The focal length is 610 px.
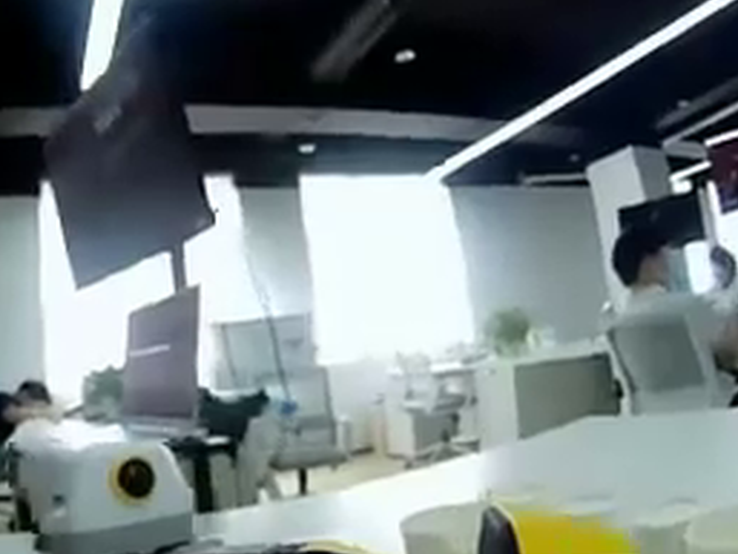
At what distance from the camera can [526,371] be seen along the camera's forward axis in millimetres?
3965

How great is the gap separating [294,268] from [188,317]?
4.408 meters

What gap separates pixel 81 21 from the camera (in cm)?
280.3

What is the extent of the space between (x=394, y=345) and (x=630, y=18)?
341.5 cm

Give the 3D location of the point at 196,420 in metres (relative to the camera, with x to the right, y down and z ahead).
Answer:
(-0.261, 0.228, 0.909)

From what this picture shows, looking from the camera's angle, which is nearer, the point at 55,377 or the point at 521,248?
the point at 55,377

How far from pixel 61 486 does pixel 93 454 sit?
0.080 ft

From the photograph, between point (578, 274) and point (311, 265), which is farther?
point (578, 274)

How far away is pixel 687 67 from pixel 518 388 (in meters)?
3.176

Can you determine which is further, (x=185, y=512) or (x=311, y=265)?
(x=311, y=265)

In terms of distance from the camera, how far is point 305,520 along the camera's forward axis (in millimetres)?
768

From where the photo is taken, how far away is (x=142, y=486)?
0.290 metres

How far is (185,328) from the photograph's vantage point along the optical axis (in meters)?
0.979

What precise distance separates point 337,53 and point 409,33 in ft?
1.620

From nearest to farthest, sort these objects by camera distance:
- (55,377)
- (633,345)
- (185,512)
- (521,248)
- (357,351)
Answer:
(185,512) → (633,345) → (55,377) → (357,351) → (521,248)

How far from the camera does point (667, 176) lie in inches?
249.44

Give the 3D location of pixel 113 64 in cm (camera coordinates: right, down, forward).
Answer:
(-42.7, -36.9, 93.4)

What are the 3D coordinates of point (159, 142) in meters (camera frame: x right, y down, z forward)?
(-0.312, -0.206, 0.867)

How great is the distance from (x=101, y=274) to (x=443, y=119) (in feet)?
13.798

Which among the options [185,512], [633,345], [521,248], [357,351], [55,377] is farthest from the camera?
[521,248]

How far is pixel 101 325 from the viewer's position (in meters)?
4.495

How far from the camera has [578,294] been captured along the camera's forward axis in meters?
6.661

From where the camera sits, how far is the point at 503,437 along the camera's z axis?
4066 mm
